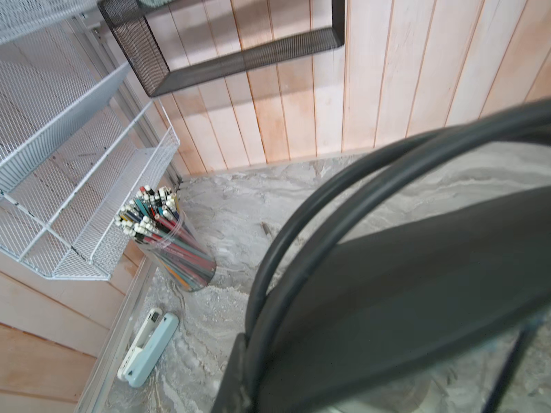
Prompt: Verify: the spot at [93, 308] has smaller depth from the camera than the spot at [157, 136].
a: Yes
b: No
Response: a

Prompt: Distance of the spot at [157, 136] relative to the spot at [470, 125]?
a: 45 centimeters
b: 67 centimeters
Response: b

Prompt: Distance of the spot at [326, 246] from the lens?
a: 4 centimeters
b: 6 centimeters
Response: b

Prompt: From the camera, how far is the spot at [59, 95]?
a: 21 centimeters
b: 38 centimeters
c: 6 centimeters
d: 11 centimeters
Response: b

